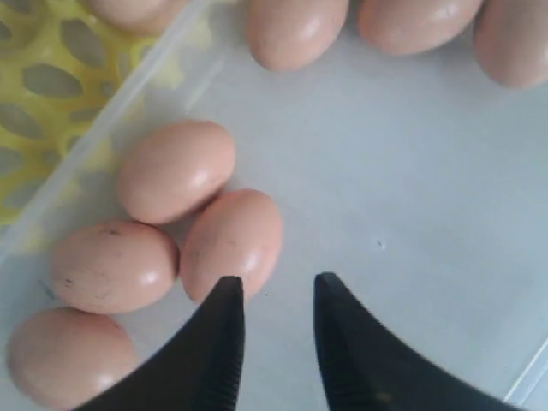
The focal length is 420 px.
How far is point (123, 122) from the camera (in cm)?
22.3
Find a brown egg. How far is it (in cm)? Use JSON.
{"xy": [231, 245], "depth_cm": 17.4}
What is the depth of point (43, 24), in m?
0.189
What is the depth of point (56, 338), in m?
0.180
